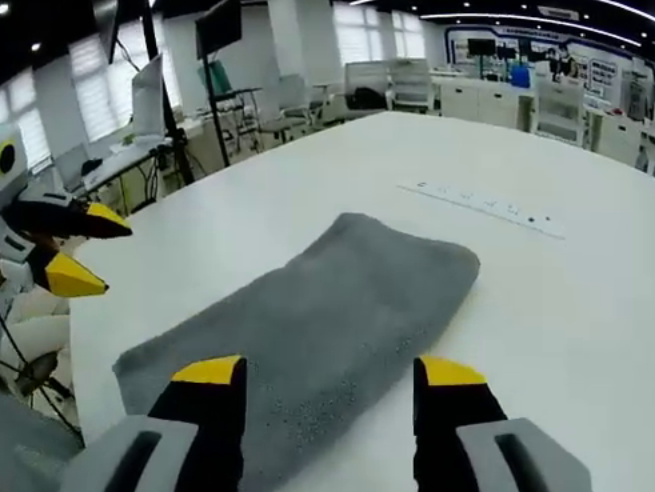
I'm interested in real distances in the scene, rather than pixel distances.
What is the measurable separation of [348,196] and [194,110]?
15.026ft

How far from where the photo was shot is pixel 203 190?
60.9 cm

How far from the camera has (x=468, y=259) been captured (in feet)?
0.848

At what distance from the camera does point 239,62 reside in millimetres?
3893

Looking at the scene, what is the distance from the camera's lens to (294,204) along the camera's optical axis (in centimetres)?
47.3

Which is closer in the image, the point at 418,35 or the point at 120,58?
the point at 120,58

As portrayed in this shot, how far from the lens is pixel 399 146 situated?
66.1 cm

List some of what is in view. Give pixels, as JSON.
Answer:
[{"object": "desk", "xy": [574, 311]}]

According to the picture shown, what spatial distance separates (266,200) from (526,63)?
6.046 m

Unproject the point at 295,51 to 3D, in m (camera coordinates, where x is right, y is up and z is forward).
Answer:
(-0.470, 2.948, 3.538)

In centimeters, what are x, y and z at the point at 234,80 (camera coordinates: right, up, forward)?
(-156.0, 277.3, 398.4)

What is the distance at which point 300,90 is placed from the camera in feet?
10.162

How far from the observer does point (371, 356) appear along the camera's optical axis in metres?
0.201

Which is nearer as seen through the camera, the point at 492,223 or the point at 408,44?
the point at 492,223

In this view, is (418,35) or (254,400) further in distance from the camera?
(418,35)

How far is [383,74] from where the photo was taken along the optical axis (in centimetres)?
245.7

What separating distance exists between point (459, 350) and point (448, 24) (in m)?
8.308

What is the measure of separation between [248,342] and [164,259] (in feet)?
0.814
